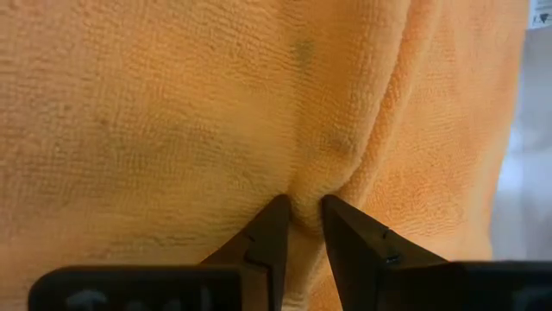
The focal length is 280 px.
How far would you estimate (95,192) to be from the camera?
0.077 metres

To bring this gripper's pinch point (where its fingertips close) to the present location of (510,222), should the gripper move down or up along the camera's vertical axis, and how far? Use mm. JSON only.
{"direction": "down", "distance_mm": 24}

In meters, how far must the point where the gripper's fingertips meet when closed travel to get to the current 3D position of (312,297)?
0.037

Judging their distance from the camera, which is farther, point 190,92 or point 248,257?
point 190,92

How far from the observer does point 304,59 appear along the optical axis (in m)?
0.099

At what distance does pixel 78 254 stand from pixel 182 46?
0.065 m

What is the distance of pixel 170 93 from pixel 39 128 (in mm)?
32

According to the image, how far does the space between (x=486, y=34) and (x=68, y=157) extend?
18.7 cm

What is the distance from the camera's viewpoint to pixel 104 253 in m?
0.079

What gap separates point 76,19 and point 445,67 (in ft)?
0.482

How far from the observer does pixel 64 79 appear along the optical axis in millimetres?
69

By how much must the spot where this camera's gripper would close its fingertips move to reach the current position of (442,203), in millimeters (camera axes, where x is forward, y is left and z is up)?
(32, -73, -5)

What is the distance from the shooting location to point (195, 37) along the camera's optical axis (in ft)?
0.270

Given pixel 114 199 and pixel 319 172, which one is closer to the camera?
pixel 114 199

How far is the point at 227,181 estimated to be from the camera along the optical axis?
0.092 m

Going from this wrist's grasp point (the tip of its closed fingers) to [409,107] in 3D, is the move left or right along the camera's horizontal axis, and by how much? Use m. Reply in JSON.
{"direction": "right", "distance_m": 0.050}

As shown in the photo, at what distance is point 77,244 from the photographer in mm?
77

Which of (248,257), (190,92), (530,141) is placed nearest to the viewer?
(248,257)

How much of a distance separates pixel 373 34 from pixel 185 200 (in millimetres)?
84

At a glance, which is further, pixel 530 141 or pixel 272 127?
pixel 530 141

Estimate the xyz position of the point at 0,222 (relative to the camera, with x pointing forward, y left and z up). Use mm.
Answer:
(68, 68, -16)

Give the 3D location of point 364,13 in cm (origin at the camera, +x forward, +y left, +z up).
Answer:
(9.5, -3.0, 4.9)

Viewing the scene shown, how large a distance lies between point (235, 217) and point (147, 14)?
0.065 metres

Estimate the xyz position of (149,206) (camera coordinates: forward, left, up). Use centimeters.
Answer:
(8.3, 3.8, -1.5)

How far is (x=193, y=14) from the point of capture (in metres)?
0.081

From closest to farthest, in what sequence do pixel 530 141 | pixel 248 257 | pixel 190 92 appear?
pixel 248 257, pixel 190 92, pixel 530 141

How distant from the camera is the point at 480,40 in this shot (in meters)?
0.142
